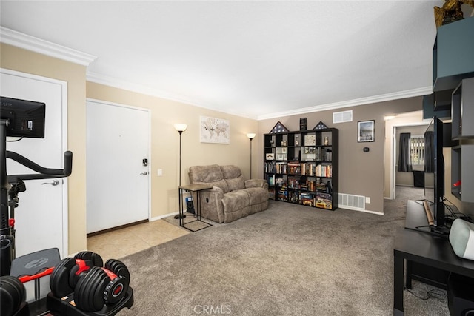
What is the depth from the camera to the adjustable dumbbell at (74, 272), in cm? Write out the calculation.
Opposite edges: (52, 295), (99, 254)
True span across the line of sight ≈ 27.5 cm
Apparent span = sqrt((99 - 52)^2 + (295 - 254)^2) = 62 px
Focal length ≈ 210 px
Distance = focal length * true span / apparent span = 210 * 27.5 / 62 = 93.1 cm
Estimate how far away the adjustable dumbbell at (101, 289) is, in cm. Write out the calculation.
Opposite edges: (74, 287), (129, 287)
True span across the line of sight ≈ 23.0 cm
Apparent span = 129 - 74 = 55 px
Distance = focal length * true span / apparent span = 210 * 23.0 / 55 = 87.8 cm
